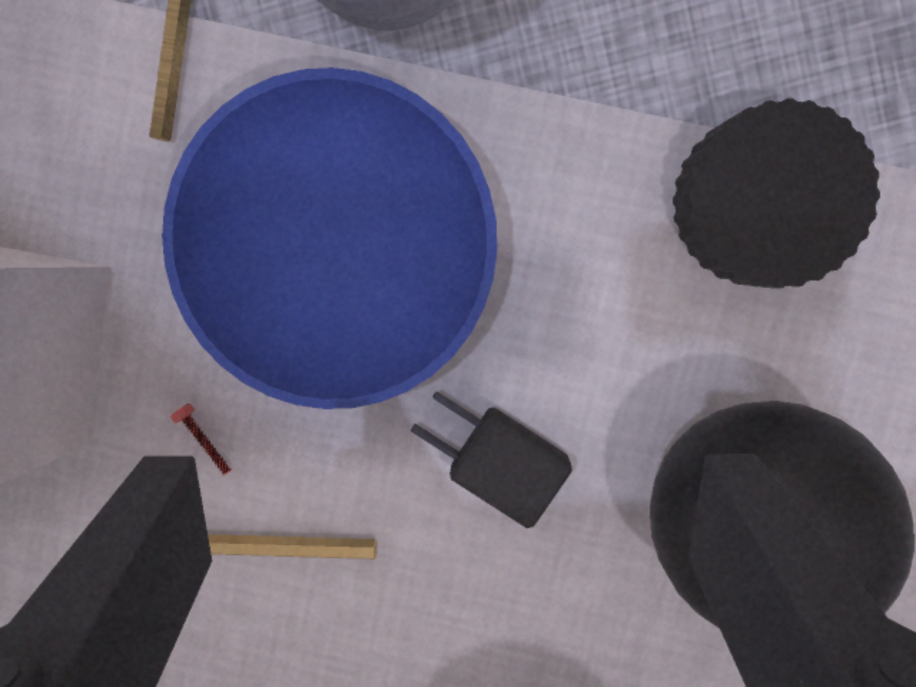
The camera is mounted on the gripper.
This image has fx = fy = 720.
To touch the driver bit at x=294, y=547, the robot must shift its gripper five centimetres left, eight centimetres down and nine centimetres forward.
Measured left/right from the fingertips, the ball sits nine centimetres right.
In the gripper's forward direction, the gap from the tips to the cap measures ten centimetres.
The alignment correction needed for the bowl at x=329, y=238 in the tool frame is four centimetres left and two centimetres up.
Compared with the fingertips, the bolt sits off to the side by eight centimetres left.
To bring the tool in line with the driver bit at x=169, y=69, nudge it left.
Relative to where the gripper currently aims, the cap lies nine centimetres right and three centimetres up.
